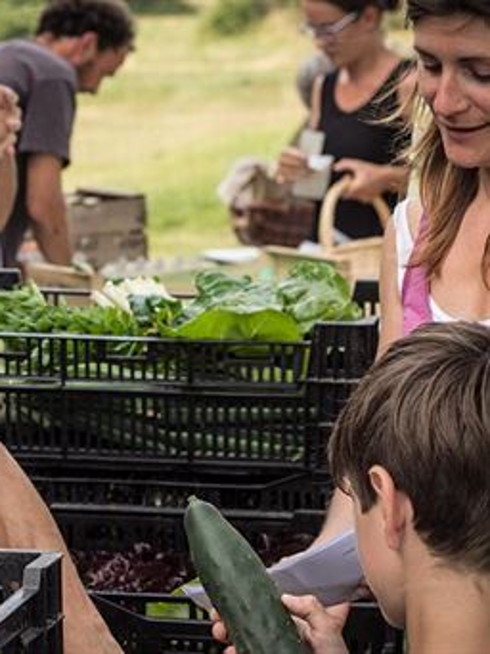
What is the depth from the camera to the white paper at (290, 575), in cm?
300.4
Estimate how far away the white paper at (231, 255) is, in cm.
692.6
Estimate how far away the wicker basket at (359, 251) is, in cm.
662.9
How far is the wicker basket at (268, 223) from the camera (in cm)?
763.7
